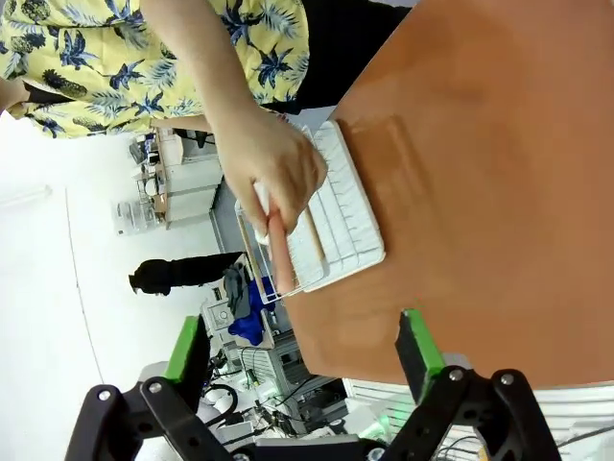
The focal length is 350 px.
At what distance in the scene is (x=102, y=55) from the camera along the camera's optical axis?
1.569 feet

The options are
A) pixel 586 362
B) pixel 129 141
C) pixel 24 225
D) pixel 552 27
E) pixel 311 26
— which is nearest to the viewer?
pixel 552 27

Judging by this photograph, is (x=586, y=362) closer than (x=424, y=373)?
No

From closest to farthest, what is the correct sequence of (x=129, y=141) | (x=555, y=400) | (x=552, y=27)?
(x=552, y=27), (x=555, y=400), (x=129, y=141)

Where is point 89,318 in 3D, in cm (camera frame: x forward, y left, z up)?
(444.7, 329.0, -122.6)

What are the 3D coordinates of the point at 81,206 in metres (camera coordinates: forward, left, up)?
(4.785, 3.655, 0.484)

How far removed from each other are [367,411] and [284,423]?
3.983 ft

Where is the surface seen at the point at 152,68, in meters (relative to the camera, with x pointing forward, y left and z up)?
(0.551, 0.290, 0.313)

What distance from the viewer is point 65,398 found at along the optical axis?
3.866 m

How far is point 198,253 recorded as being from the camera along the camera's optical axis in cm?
551.9

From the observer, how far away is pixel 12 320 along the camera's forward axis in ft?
12.524

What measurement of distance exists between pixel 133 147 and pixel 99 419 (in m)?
5.514

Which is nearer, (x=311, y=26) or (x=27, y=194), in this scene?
(x=311, y=26)

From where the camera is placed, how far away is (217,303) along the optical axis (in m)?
2.515

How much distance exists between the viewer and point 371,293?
28.89 inches

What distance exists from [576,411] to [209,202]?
5.418 meters

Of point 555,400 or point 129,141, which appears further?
point 129,141

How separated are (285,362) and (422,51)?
1.940 m

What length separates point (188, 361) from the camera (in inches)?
4.59

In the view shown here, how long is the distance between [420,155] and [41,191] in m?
6.033

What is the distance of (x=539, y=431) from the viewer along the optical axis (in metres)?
0.069

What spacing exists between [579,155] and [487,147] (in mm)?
135

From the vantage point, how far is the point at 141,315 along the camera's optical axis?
481.7 centimetres
